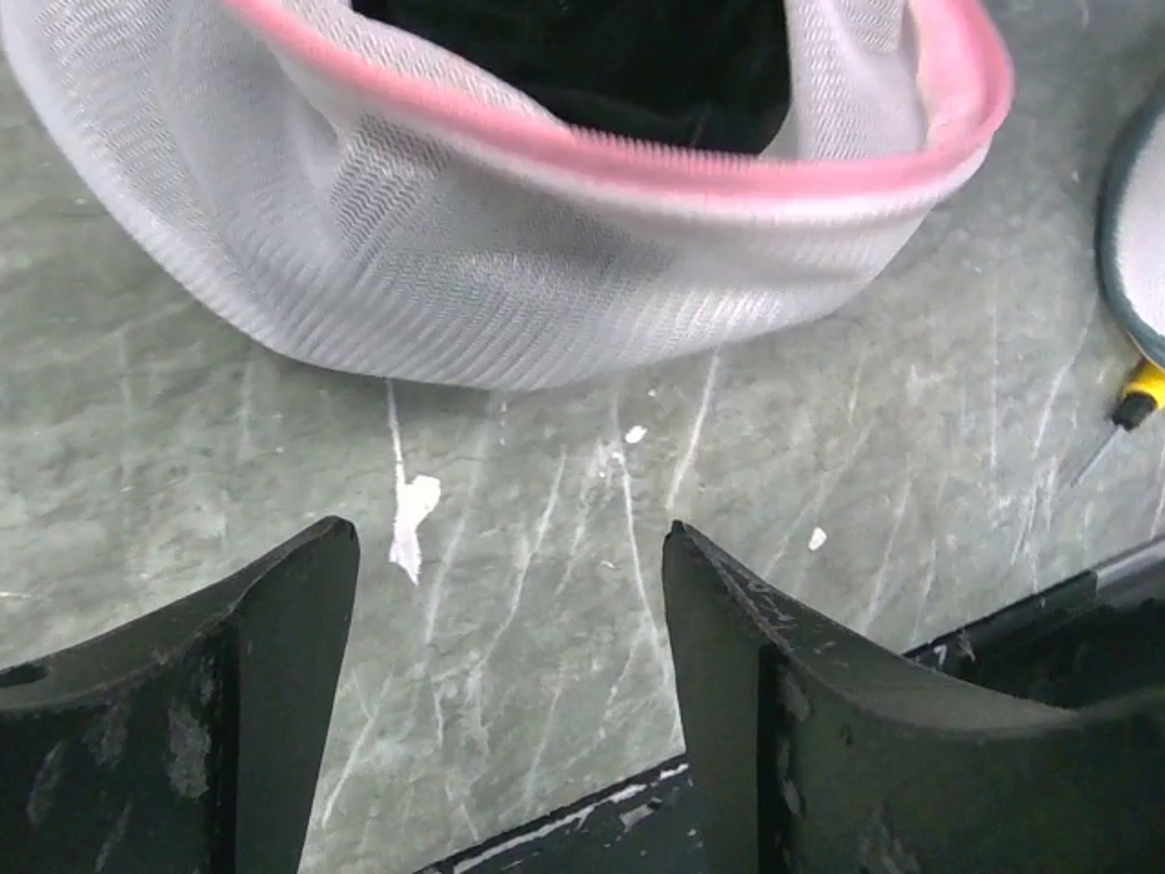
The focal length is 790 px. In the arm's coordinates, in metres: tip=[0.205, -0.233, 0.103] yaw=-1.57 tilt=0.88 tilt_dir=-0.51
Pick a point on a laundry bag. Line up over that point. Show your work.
Laundry bag: at (432, 235)
Where the gripper would land: (360, 459)
Error right in the image ≈ -0.009 m (measured parallel to the ground, though from here the point appears right of the landing spot)
Error up in the image ≈ 0.056 m
Image right, in the arm's axes = (cos(yaw), sin(yaw)) = (cos(-1.57), sin(-1.57)) = (0.001, -1.000)
Image up, in the arm's axes = (-sin(yaw), cos(yaw)) = (1.000, 0.001)
Move = error right · image right + error up · image up = -0.009 · (0.001, -1.000) + 0.056 · (1.000, 0.001) = (0.056, 0.009) m
New position = tip + move = (0.205, -0.233) + (0.056, 0.009) = (0.261, -0.224) m
Distance to move = √(0.056² + 0.009²) = 0.057 m
Lined up already (within 0.02 m)? 0.057 ≥ 0.02, so no
